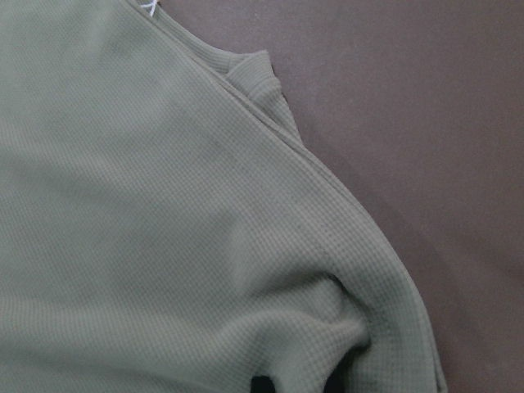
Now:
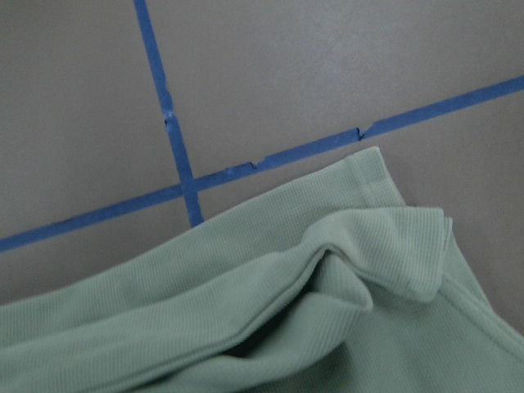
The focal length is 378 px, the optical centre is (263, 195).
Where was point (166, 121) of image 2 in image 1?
out of view
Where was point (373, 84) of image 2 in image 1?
out of view
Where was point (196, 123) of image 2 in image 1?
out of view
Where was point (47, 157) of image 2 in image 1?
out of view
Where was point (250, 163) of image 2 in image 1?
out of view
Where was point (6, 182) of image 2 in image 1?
out of view
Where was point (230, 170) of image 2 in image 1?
out of view
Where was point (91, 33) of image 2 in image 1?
out of view
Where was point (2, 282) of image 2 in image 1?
out of view
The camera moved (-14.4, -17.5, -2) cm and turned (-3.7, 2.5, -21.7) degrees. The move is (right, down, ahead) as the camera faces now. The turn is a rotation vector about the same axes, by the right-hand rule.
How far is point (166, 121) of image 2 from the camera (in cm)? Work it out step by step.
In image 1: out of view, so can't triangulate
Depth ≈ 28.1 cm
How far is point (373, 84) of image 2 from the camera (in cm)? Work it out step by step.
In image 1: out of view, so can't triangulate
Depth ≈ 26.9 cm
